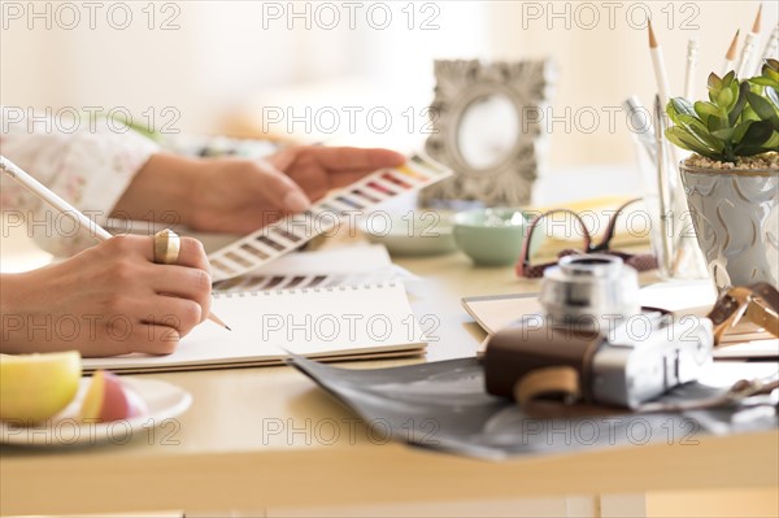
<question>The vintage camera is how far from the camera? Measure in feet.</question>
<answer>3.5 feet.</answer>
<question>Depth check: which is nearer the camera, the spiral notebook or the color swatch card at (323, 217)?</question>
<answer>The spiral notebook.</answer>
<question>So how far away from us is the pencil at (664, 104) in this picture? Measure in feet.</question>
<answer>4.8 feet.</answer>
